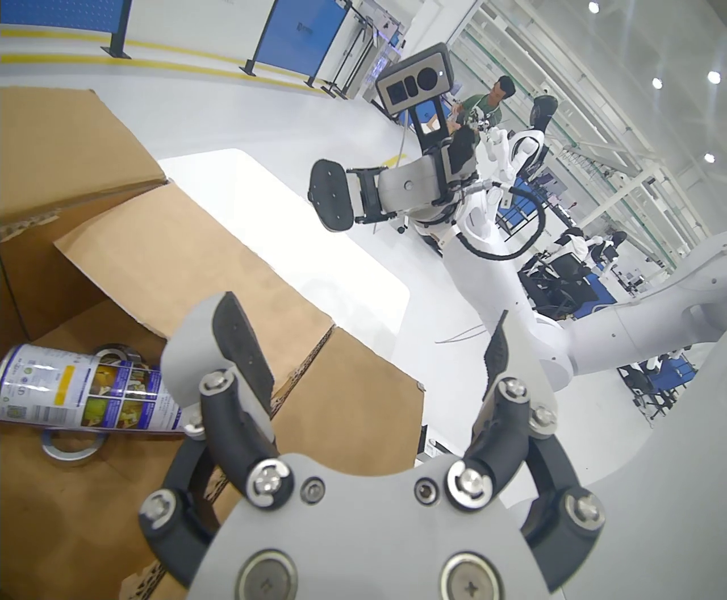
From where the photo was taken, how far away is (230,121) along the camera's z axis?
79.63 inches

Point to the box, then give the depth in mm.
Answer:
(197, 254), 256 mm

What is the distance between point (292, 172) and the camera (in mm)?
2150

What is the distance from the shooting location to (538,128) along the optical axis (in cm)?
214.7

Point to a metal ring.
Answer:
[74,445]

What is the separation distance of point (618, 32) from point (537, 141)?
4699mm

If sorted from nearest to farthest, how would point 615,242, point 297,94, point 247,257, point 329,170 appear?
1. point 329,170
2. point 247,257
3. point 297,94
4. point 615,242

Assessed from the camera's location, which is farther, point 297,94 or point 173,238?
point 297,94

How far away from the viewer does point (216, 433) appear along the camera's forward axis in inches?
2.66

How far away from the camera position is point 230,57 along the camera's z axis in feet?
7.82

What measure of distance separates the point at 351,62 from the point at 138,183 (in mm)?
4856

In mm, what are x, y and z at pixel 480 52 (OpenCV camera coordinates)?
(2058, -4677, 4833)

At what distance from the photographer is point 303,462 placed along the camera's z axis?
6.4 cm

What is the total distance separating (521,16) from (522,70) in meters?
0.84

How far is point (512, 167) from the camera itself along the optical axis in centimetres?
210.6

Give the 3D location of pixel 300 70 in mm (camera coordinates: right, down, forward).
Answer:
(-862, -2780, 3150)

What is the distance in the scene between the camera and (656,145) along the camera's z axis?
4.41 meters

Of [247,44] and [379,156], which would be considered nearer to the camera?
[247,44]

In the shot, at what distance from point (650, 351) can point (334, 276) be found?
55.3cm
